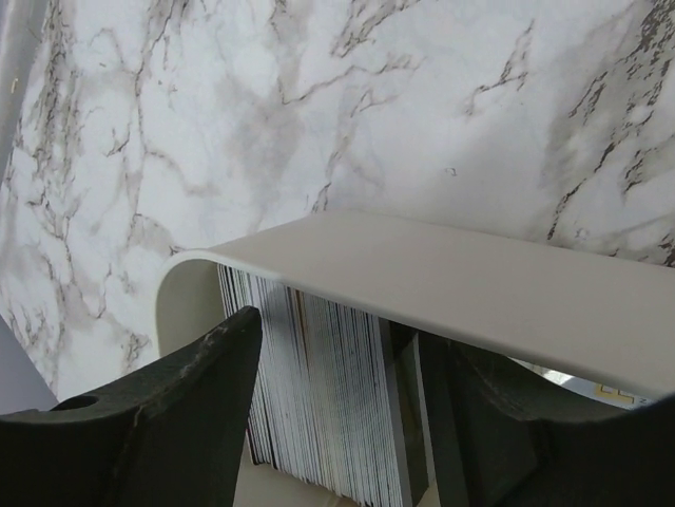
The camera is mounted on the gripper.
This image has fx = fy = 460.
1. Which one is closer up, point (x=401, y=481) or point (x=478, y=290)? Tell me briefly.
That's point (x=478, y=290).
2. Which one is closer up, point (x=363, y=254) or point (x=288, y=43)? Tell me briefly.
That's point (x=363, y=254).
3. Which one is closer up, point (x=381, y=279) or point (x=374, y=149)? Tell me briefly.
That's point (x=381, y=279).
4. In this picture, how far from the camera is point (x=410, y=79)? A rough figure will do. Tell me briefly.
I'd say 7 inches.
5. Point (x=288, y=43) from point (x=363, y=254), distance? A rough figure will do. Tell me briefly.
Around 4 inches.
